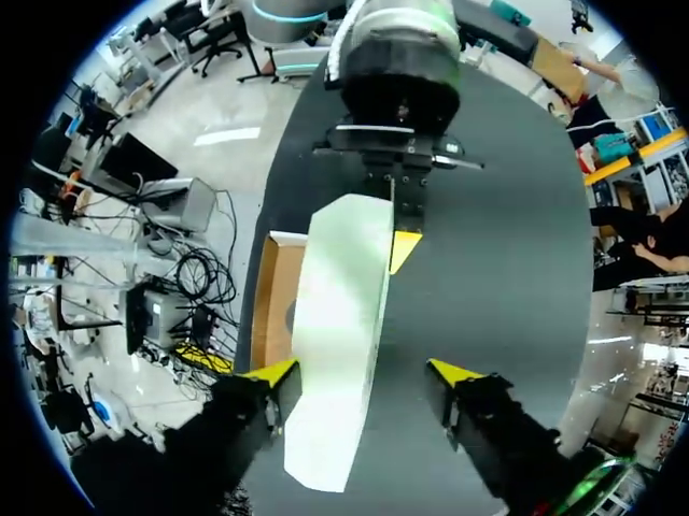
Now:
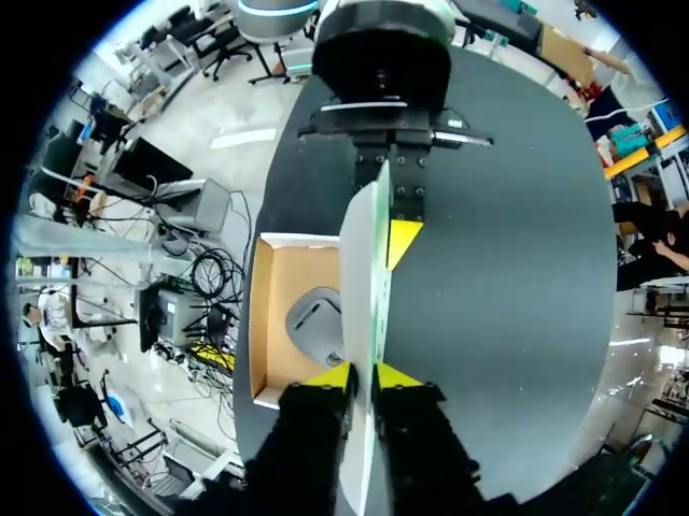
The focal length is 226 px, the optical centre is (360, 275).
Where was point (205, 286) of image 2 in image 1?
[189, 287]
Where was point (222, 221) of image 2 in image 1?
[207, 221]
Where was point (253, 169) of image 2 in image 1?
[239, 168]
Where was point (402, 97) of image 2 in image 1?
[409, 124]
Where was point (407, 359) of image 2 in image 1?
[401, 353]
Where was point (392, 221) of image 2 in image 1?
[396, 233]
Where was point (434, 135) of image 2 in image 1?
[434, 159]
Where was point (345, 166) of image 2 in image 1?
[341, 173]
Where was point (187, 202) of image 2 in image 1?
[174, 201]
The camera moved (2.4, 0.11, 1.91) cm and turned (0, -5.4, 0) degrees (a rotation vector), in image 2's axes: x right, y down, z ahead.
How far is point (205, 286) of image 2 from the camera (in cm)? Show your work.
In image 1: (189, 287)
Lens distortion: too large to triangulate
Depth by eye ≈ 93.1 cm
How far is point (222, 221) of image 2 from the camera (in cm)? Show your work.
In image 1: (207, 221)
Lens distortion: too large to triangulate
Depth by eye ≈ 95.5 cm
